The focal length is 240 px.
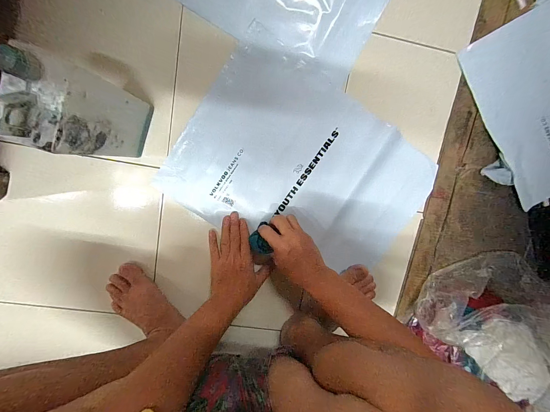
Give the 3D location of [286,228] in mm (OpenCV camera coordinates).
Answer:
(20, 38, 411)

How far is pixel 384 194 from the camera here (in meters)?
0.48

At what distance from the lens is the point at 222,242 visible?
1.497ft

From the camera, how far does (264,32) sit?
423 mm

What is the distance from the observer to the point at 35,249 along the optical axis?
0.53 meters

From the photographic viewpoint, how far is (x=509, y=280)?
492 millimetres

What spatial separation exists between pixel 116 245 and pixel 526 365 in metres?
0.98

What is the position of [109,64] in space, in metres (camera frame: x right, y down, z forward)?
(-0.277, -0.237, 0.404)

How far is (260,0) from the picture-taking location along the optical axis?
417 mm

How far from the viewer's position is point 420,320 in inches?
19.79

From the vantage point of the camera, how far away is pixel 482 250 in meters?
0.50

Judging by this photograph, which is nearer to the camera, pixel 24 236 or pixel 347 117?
pixel 347 117

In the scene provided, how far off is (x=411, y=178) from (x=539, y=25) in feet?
1.18

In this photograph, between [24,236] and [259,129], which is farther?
[24,236]

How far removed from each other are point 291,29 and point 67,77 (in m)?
0.35

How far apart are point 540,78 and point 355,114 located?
0.37m

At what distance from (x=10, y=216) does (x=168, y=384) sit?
18.27 inches

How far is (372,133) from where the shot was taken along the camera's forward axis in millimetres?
458

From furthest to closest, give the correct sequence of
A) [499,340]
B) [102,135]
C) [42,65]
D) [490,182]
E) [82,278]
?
[82,278]
[490,182]
[499,340]
[102,135]
[42,65]

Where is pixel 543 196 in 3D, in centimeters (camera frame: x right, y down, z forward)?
(55.5, -2.0, 49.9)

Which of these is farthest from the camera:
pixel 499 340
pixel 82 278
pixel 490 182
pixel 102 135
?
pixel 82 278

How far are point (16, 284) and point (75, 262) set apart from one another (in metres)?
0.11

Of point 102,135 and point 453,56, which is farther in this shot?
point 453,56
